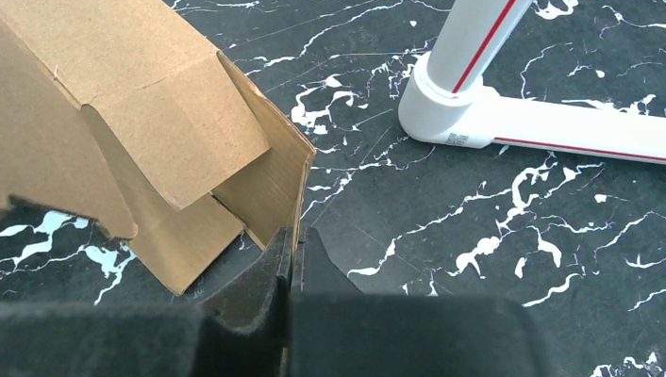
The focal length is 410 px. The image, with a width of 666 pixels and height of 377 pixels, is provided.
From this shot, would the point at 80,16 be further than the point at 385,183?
No

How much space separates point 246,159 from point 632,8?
31.4cm

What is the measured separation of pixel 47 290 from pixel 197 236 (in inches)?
2.95

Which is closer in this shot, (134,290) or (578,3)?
(134,290)

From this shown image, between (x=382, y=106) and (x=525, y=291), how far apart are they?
0.416ft

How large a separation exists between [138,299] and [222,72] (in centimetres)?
11.9

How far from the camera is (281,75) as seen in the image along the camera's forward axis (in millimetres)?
245

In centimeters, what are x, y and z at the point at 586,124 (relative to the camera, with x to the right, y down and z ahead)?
(13.6, -3.4, 22.3)

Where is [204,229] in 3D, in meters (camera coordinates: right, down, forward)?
(-0.062, 0.020, 0.196)

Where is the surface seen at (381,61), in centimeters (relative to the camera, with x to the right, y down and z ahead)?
(3.0, -7.9, 25.7)

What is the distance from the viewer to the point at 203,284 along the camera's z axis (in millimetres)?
196

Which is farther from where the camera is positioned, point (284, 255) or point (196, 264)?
point (196, 264)

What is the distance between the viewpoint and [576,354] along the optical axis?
202 mm

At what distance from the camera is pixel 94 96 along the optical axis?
11.5 cm

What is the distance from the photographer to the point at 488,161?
0.238m

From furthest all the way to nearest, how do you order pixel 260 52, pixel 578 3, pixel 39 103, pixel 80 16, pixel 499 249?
pixel 578 3, pixel 260 52, pixel 499 249, pixel 80 16, pixel 39 103

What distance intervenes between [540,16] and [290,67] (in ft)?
0.587

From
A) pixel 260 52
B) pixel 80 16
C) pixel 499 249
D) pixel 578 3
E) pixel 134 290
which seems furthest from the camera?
pixel 578 3

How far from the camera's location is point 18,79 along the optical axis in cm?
10.2

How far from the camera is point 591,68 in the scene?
0.272 m

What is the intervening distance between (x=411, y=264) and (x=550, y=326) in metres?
0.074

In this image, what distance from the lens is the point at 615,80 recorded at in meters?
0.271

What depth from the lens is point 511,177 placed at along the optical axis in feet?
0.772
